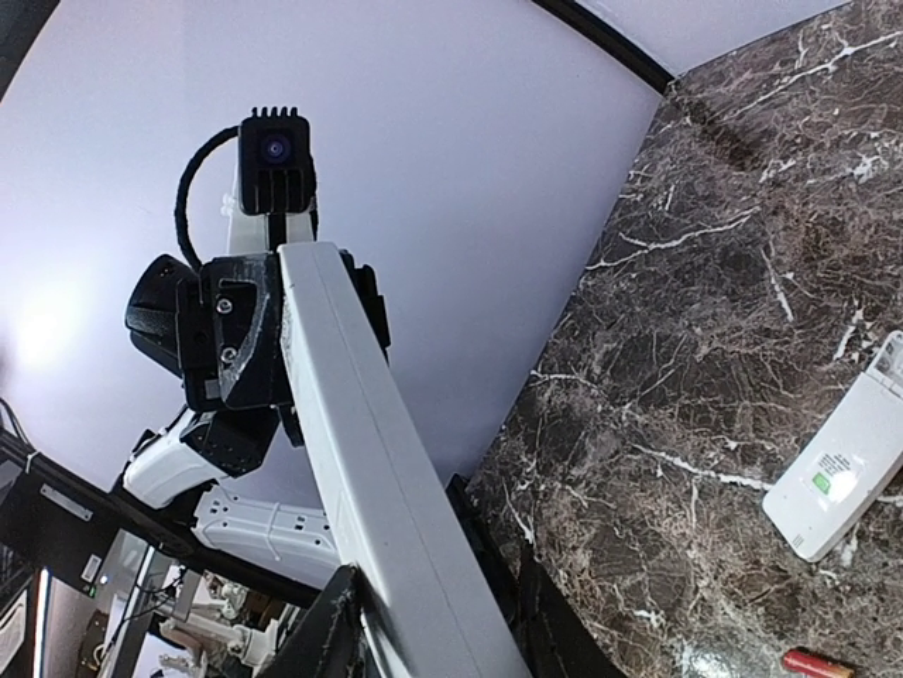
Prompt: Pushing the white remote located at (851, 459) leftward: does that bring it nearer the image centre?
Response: Yes

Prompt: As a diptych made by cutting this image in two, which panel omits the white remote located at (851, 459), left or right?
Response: Left

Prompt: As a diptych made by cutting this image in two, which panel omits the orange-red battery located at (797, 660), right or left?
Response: Left

